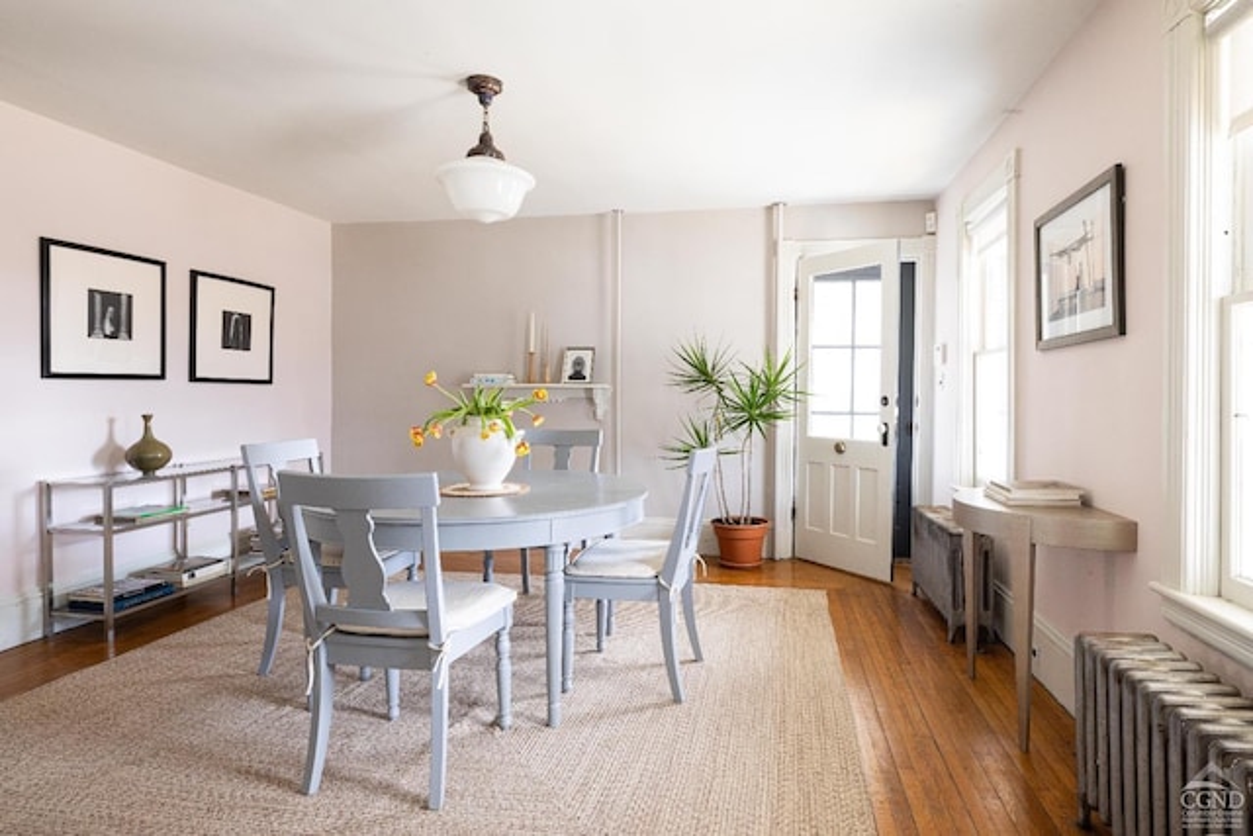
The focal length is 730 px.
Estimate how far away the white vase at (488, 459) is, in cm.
275.2
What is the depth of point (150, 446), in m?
3.727
